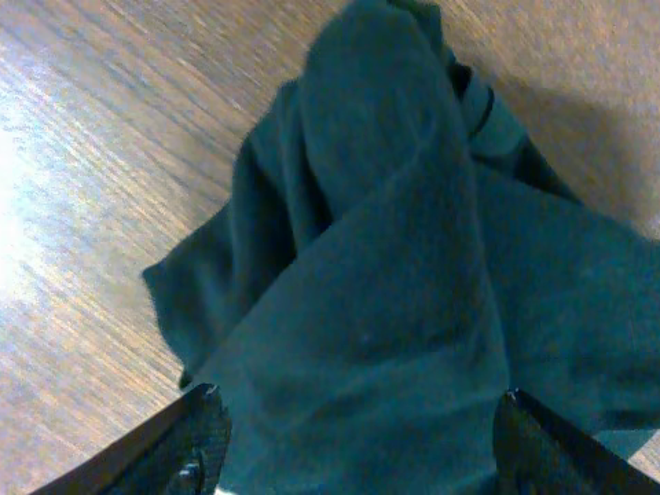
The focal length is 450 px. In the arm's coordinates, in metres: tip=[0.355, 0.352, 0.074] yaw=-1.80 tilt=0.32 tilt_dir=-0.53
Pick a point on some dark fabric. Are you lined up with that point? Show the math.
Dark fabric: at (402, 281)
Where the gripper would land: (340, 309)
Error right in the image: about 0.011 m
Error up in the image: about 0.026 m
Image right, in the arm's axes = (cos(yaw), sin(yaw)) = (cos(-1.80), sin(-1.80)) = (-0.227, -0.974)
Image up, in the arm's axes = (-sin(yaw), cos(yaw)) = (0.974, -0.227)
Move = error right * image right + error up * image up = 0.011 * (-0.227, -0.974) + 0.026 * (0.974, -0.227) = (0.023, -0.017) m
Target = tip + move = (0.355, 0.352) + (0.023, -0.017) = (0.378, 0.335) m
Length of the move = sqrt(0.023^2 + (-0.017)^2) = 0.029 m
Lined up (within 0.02 m)? 0.029 >= 0.02, so no
